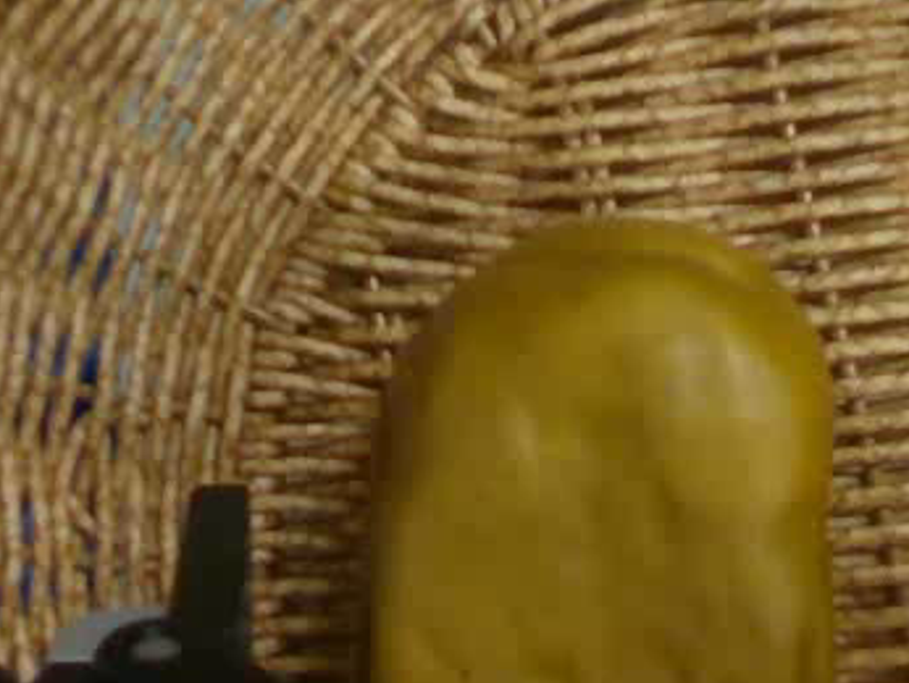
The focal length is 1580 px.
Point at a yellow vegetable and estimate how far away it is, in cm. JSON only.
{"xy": [621, 500], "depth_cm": 18.5}
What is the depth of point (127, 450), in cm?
25.2
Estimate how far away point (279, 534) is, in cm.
24.7
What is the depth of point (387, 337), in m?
0.250
